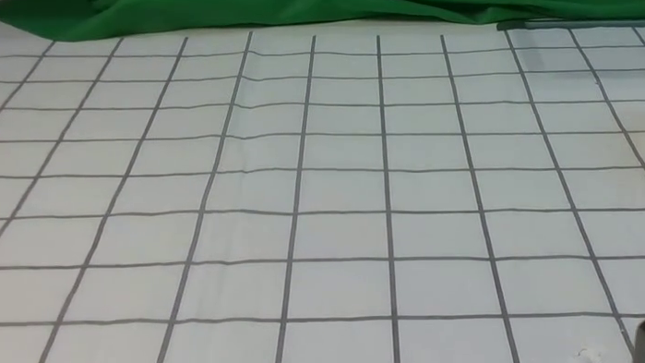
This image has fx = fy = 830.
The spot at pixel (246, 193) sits 44.4 cm from the camera.
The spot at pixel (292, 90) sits 54.7 cm from the camera.
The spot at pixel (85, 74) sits 57.8 cm from the camera.
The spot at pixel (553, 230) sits 40.5 cm from the camera.
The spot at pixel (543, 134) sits 48.5 cm from the camera.
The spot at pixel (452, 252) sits 39.3 cm from the camera.
